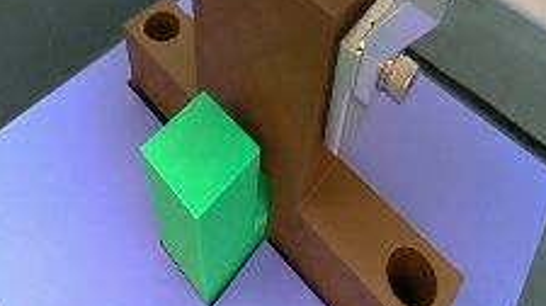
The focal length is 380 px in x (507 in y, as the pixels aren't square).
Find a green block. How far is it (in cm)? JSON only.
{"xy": [209, 188], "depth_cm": 12.5}
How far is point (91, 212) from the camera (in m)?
0.177
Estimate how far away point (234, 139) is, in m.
0.135
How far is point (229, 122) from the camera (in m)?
0.138
